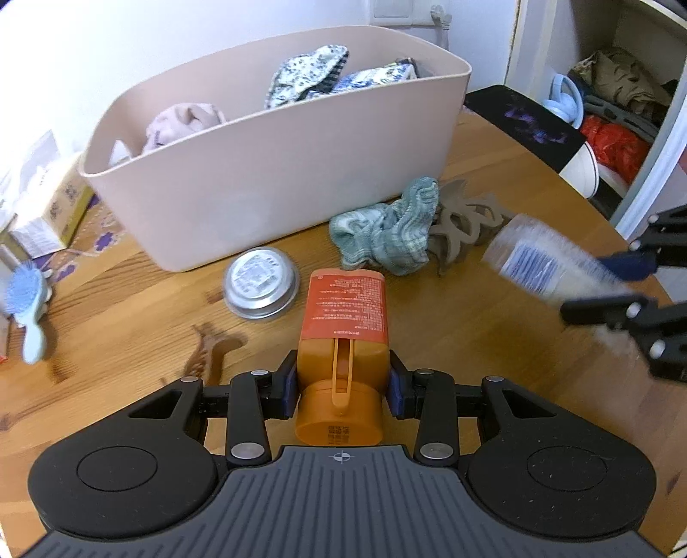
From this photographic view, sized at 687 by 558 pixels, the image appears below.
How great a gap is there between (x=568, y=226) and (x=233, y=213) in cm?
30.3

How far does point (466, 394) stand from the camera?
3.65 inches

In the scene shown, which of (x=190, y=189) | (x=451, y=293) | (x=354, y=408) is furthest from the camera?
(x=451, y=293)

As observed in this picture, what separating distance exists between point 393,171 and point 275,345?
0.500ft

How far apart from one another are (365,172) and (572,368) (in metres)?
0.21

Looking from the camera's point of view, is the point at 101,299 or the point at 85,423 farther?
the point at 101,299

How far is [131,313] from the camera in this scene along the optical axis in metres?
0.23

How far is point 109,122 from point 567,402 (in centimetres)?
43.7

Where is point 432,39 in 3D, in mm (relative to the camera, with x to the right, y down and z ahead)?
(161, -439, 433)

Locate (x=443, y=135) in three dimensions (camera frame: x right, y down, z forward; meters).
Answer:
(0.078, -0.115, 0.220)

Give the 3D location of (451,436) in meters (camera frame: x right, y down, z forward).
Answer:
(0.026, 0.035, 0.067)

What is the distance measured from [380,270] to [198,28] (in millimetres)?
401

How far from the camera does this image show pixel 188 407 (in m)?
0.08

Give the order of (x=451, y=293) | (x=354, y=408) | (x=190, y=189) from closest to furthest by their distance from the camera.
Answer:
(x=354, y=408) < (x=190, y=189) < (x=451, y=293)

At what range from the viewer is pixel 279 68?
11.19 inches

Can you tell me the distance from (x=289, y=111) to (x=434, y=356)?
17.1 centimetres

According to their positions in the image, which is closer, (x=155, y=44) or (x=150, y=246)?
(x=150, y=246)

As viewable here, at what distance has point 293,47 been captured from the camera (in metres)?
0.28

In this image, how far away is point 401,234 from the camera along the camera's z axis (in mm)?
195

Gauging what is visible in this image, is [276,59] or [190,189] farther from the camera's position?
[276,59]

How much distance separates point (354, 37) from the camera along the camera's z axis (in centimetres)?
28.4

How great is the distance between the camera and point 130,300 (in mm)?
234

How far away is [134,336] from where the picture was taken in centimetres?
21.6
